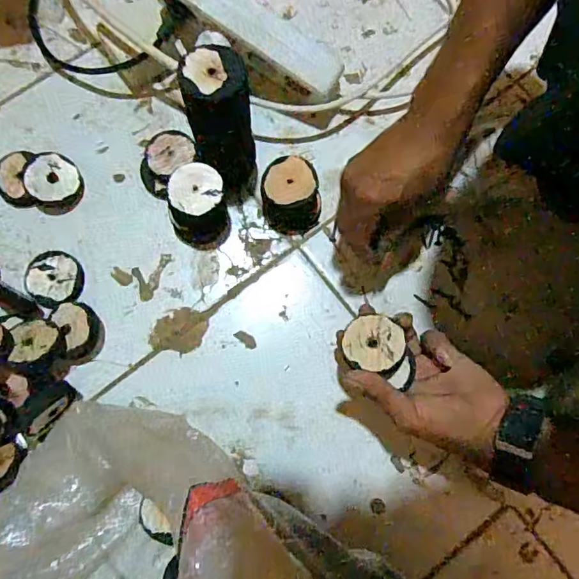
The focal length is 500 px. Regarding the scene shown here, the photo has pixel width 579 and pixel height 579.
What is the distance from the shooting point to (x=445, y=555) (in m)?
0.43

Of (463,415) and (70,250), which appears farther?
(70,250)

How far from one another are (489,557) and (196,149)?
18.09 inches

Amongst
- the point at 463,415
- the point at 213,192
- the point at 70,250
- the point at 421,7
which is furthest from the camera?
the point at 421,7

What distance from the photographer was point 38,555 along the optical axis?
1.264 feet

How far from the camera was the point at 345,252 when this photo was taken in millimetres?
485

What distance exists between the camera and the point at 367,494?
441 millimetres

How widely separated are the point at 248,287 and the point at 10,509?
264mm

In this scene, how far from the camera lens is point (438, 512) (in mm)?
444

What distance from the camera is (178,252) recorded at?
0.48 meters

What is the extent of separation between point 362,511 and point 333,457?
2.01 inches

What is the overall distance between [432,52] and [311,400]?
37.9 cm

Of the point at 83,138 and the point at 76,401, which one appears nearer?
the point at 76,401

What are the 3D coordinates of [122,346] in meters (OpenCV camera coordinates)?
(-0.155, 0.053, 0.459)

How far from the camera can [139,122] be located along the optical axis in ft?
1.65

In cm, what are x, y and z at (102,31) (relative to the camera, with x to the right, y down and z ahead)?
(-18.1, -25.0, 48.1)

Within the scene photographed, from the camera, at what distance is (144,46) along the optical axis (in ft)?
1.50

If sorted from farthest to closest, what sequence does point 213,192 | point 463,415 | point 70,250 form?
point 70,250
point 213,192
point 463,415

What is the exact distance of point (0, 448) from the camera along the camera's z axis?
41.9 centimetres

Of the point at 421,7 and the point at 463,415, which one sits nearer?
the point at 463,415

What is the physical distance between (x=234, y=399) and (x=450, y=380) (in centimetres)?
19.0

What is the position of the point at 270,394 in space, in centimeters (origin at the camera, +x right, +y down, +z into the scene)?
(-1.7, 9.7, 45.8)

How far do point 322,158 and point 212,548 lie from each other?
1.203 ft
